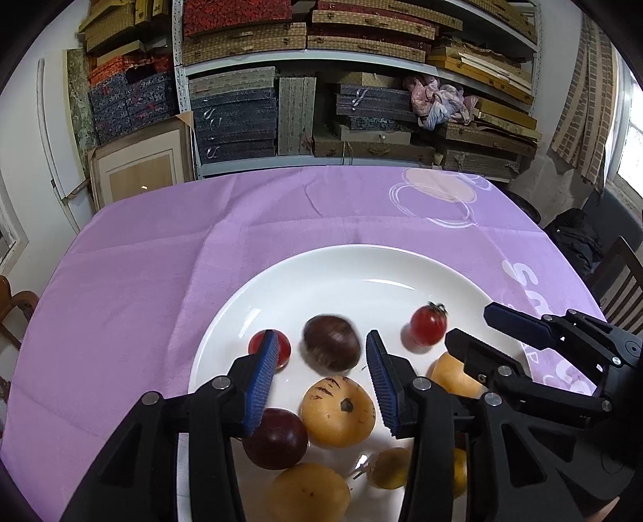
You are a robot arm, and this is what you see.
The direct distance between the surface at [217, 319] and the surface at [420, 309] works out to 6.0 in.
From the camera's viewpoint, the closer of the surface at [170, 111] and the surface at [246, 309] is the surface at [246, 309].
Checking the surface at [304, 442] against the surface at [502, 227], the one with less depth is the surface at [304, 442].
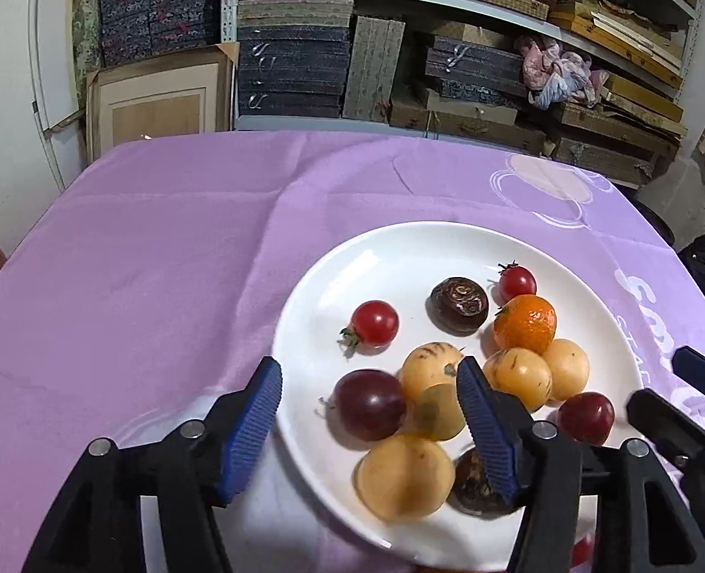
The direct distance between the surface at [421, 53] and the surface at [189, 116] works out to 33.8 in.
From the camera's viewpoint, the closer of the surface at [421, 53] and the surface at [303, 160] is the surface at [303, 160].
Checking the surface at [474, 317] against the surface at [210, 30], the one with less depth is the surface at [474, 317].
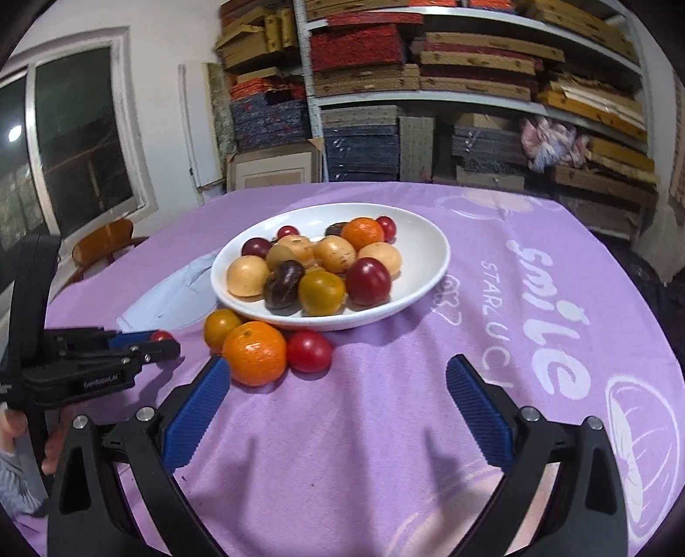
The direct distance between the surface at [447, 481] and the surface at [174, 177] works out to 64.9 in.
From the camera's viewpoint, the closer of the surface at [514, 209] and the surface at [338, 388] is the surface at [338, 388].
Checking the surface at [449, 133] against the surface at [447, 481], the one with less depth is the surface at [447, 481].
